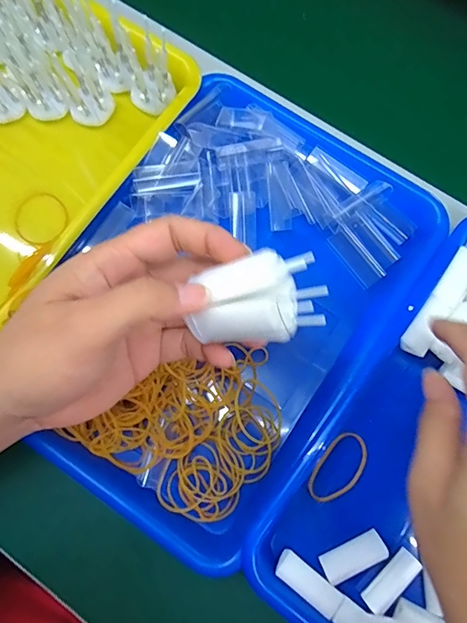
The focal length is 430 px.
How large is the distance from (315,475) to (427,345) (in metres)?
0.125

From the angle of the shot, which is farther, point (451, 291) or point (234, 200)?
point (234, 200)

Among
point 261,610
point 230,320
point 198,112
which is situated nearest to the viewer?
point 230,320

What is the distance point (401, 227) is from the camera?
35.4cm

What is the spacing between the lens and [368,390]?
312 millimetres

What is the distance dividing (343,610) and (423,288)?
0.757 ft

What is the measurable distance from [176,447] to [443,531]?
17.7 centimetres

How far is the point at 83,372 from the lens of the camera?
0.693ft

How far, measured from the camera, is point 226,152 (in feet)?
1.163

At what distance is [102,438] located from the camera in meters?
0.311

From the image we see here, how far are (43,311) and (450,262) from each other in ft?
0.946

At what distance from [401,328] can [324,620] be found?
205mm

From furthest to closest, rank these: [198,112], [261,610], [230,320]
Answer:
1. [198,112]
2. [261,610]
3. [230,320]

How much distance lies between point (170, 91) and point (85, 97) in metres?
0.074

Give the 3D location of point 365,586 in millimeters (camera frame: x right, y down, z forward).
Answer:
(93, 193, 302)

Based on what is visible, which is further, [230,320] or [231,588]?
[231,588]

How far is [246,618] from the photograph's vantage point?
31.9 cm

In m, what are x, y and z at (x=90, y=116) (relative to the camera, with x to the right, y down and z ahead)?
(-0.124, -0.169, 0.373)

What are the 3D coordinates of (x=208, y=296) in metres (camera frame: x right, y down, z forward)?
(-0.013, -0.008, 0.224)

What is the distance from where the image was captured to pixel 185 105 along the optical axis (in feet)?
1.181

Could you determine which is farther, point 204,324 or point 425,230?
point 425,230

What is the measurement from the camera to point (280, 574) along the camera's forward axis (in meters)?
0.291

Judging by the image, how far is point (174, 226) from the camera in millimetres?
246
